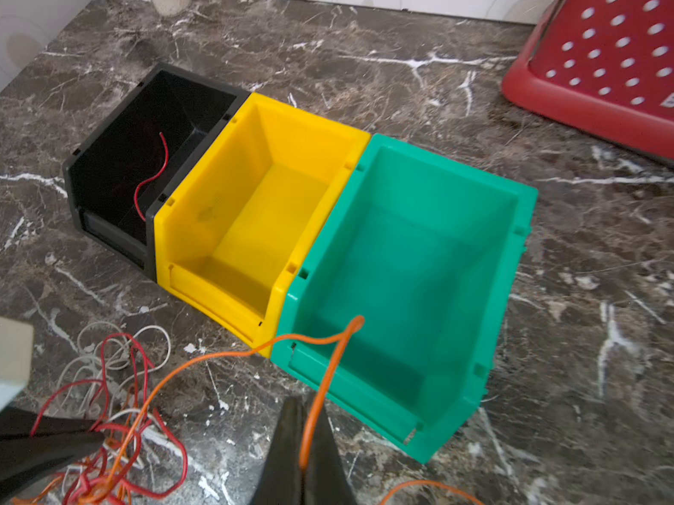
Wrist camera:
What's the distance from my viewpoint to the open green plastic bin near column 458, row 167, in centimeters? 20.8
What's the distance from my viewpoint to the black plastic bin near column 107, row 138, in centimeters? 27.6
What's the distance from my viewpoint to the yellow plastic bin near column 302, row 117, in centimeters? 24.8
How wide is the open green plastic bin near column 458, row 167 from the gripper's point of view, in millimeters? 121
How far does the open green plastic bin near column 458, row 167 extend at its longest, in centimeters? 18.2
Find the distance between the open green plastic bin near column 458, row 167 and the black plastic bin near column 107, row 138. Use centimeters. 31.1
